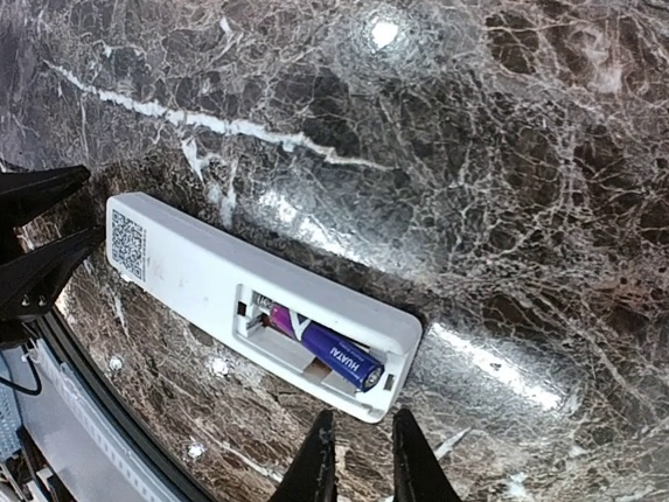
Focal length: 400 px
Q: Should a gripper that must stay clear of the QR code avoid moving right from the purple battery at (333, 349), as seen by the camera? Format: JSON
A: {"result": "no"}
Q: Someone behind the camera is looking at the QR code. Which way should they turn their head to see the purple battery at (333, 349), left or right? Format: JSON
A: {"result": "right"}
Q: Which of the purple battery at (333, 349) or the QR code leaves more empty space between itself and the top of the image? Format: JSON
A: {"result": "the purple battery"}
Q: Rotate this image 180 degrees: would the QR code then appear lower than the purple battery at (333, 349)? Format: JSON
A: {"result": "yes"}
